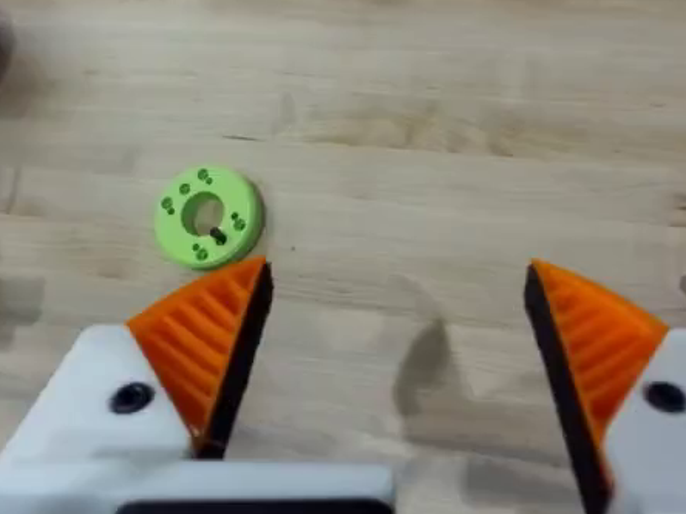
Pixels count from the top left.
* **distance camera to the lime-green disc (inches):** 19.2
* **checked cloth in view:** no
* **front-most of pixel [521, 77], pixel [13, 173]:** pixel [521, 77]
